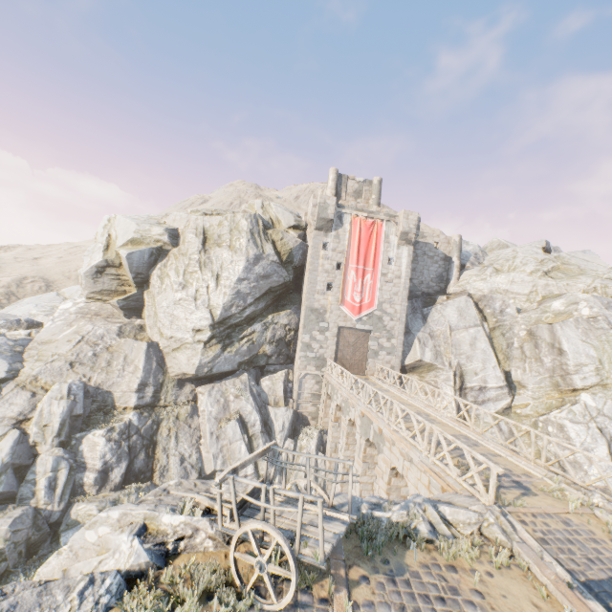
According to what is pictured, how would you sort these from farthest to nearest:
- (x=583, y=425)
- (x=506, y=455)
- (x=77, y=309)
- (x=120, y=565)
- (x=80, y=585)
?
(x=77, y=309) → (x=583, y=425) → (x=506, y=455) → (x=120, y=565) → (x=80, y=585)

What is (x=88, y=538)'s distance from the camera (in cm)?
524

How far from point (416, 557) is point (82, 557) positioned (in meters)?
6.03

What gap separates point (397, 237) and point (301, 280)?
937 centimetres

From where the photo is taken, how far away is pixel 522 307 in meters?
27.6

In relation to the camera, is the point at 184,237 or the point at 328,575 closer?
the point at 328,575

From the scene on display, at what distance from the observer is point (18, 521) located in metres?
14.0

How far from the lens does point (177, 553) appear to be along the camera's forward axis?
5.47 metres

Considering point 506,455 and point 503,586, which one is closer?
point 503,586

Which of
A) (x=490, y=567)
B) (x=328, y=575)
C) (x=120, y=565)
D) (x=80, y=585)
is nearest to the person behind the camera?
(x=80, y=585)

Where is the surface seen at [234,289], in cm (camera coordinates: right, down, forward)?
(-564, -133, 2423)

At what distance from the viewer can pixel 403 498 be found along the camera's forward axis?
13.4m

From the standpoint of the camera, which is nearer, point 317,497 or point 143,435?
point 317,497

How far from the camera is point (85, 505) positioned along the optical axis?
1628 centimetres

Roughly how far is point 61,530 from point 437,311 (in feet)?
99.8

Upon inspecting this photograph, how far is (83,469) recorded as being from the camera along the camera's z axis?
59.4 feet

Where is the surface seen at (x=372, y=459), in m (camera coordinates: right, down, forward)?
(3.55, 8.21, 16.36)

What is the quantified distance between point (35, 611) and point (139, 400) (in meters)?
19.6

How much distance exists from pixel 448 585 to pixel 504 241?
40.0 metres

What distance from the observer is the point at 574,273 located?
1089 inches

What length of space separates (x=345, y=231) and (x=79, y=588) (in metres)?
25.2

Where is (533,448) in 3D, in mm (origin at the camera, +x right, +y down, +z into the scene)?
(8338, 5249, 11234)

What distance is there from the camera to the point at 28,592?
13.3ft
